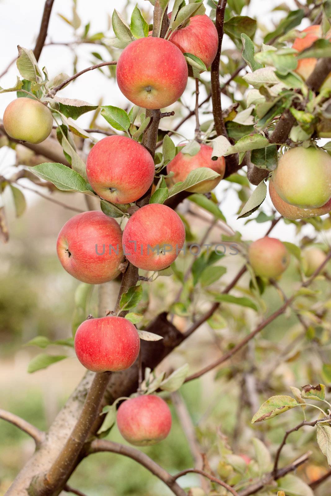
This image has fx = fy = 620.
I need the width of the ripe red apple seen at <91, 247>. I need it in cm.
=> ~7.5 cm
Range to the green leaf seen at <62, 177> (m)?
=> ~0.614 m
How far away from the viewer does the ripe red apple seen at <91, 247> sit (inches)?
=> ~24.7 in
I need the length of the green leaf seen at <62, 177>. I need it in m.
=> ~0.068 m
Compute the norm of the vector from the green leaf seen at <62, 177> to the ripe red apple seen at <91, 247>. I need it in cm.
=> ~7.6 cm
